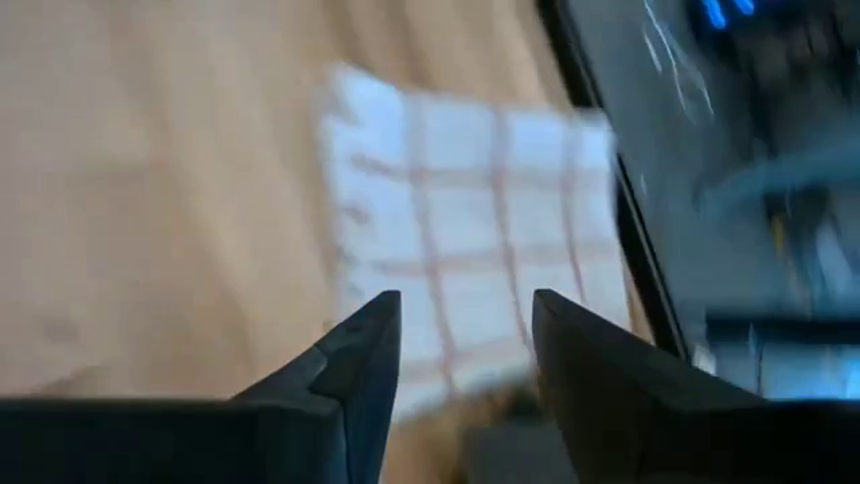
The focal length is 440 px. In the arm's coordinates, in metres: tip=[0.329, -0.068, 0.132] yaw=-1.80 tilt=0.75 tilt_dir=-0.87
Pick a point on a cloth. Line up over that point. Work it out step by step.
Cloth: at (473, 195)
Where the gripper would land: (317, 330)
Gap right in the image ≈ 0.090 m
Gap up in the image ≈ 0.085 m
Image right, in the arm's axes = (cos(yaw), sin(yaw)) = (cos(-1.80), sin(-1.80)) = (-0.227, -0.974)
Image up, in the arm's axes = (-sin(yaw), cos(yaw)) = (0.974, -0.227)
Move = gap right × image right + gap up × image up = 0.090 × (-0.227, -0.974) + 0.085 × (0.974, -0.227) = (0.062, -0.107) m
New position = tip + move = (0.329, -0.068) + (0.062, -0.107) = (0.391, -0.175) m
Distance to move = √(0.062² + (-0.107)²) = 0.124 m
Already lined up (within 0.02 m)? 0.124 ≥ 0.02, so no
